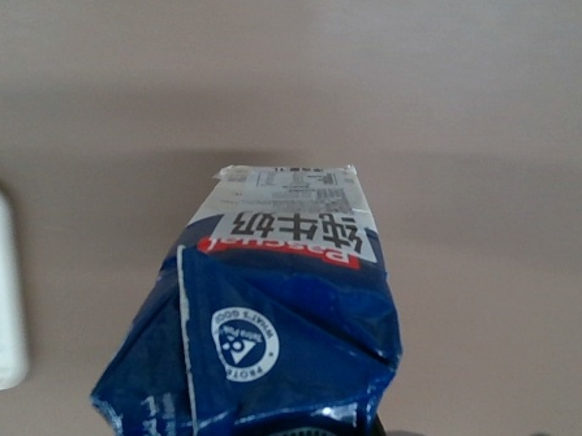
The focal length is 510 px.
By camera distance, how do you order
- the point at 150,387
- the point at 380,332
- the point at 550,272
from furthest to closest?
1. the point at 550,272
2. the point at 380,332
3. the point at 150,387

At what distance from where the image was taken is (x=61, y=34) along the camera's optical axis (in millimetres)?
407

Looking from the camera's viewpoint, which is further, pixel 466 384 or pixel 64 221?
pixel 466 384

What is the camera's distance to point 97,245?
46.1 cm

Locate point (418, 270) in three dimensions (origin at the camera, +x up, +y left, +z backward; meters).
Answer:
(-0.047, -0.116, -0.455)

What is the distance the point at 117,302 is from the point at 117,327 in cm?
2.6

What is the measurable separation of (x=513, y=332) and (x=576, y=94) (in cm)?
22.1

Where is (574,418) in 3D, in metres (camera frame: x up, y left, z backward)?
(-0.203, -0.287, -0.497)

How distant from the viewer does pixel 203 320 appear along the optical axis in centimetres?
12.0

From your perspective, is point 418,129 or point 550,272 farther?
point 550,272

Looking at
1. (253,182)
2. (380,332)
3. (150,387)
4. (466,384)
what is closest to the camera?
(150,387)

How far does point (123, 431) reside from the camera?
10.7cm

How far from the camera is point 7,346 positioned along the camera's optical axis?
48.8 cm

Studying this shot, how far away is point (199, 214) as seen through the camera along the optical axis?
0.650ft

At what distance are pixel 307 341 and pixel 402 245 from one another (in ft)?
1.11

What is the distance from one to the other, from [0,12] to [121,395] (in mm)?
408

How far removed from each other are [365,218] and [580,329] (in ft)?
1.21

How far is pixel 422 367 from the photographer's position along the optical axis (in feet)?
1.59

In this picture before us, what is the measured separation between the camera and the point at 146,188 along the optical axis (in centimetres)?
44.2

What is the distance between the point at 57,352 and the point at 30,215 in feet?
0.46

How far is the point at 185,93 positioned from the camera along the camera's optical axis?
0.42 m

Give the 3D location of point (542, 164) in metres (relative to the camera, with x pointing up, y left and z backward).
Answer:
(0.045, -0.213, -0.421)

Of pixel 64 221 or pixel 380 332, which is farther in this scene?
pixel 64 221
